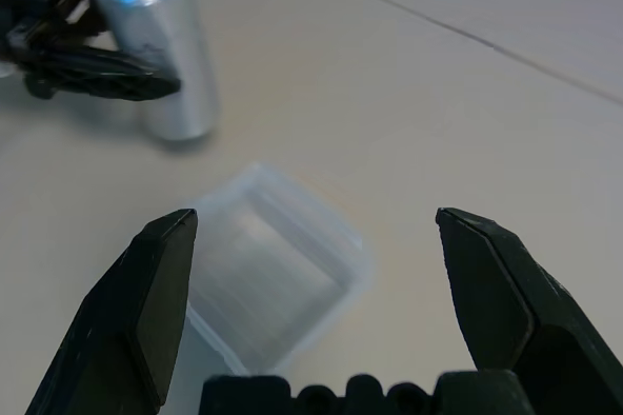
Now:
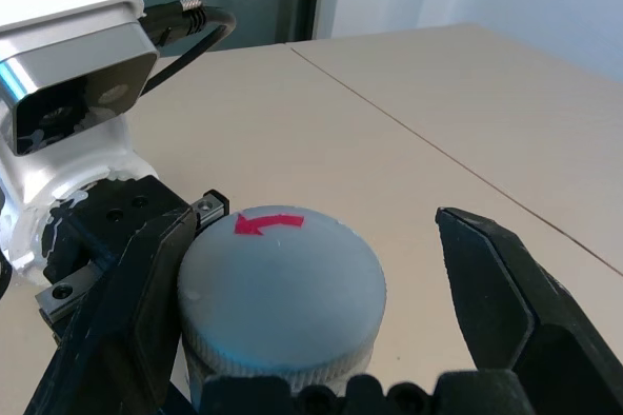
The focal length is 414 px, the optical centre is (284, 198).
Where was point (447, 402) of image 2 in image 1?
on the gripper
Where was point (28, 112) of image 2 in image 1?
moved
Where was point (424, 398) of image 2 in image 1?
on the gripper
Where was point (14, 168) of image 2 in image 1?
out of view
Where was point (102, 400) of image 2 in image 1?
on the gripper
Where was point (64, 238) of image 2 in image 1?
moved
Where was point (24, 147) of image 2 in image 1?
out of view
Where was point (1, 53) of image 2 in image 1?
out of view
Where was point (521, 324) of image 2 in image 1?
on the gripper
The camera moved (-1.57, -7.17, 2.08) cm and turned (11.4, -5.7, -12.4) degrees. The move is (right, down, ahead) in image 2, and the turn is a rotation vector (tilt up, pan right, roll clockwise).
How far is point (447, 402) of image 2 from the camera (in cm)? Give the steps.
In image 1: it moves with the camera, so can't triangulate
Depth ≈ 5.8 cm
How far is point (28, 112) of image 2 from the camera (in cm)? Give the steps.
In image 1: it moved, so can't triangulate
Depth ≈ 9.6 cm
